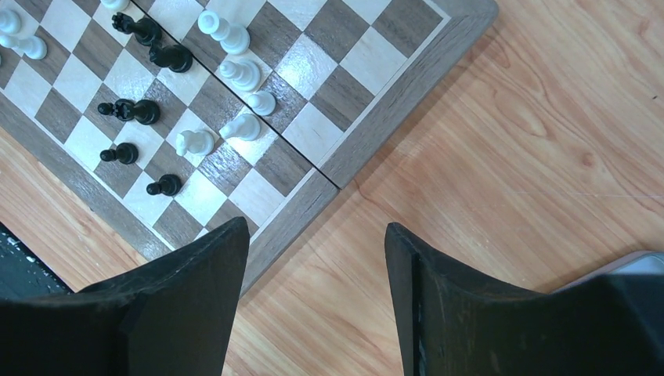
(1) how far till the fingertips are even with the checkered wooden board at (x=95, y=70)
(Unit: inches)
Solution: 5.2 inches
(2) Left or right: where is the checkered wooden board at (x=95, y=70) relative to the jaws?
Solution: left
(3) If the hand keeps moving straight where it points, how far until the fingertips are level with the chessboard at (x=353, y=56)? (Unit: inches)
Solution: 4.5 inches
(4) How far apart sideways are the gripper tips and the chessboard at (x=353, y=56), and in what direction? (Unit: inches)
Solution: right by 0.8 inches
